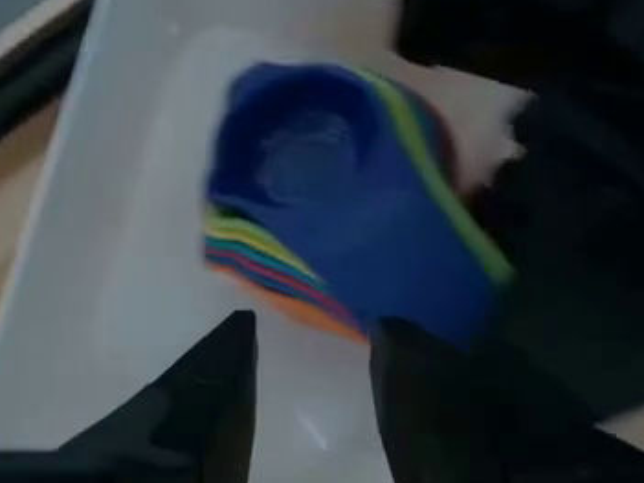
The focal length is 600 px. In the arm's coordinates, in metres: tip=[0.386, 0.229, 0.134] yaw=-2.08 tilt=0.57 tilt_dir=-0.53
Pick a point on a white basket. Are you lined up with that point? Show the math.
White basket: pixel (210, 8)
Spot straight below the gripper: (289, 361)
Offset right in the picture ~ -0.035 m
Offset up in the picture ~ 0.148 m
Picture right, in the arm's axes = (cos(yaw), sin(yaw)) = (cos(-2.08), sin(-2.08)) = (-0.487, -0.873)
Picture up, in the arm's axes = (-sin(yaw), cos(yaw)) = (0.873, -0.487)
Move = offset right * picture right + offset up * picture up = -0.035 * (-0.487, -0.873) + 0.148 * (0.873, -0.487) = (0.146, -0.042) m
Goal = tip + move = (0.386, 0.229) + (0.146, -0.042) = (0.532, 0.187) m
Length of the move = sqrt(0.146**2 + (-0.042)**2) = 0.152 m
Lined up (within 0.02 m)? 0.152 >= 0.02, so no
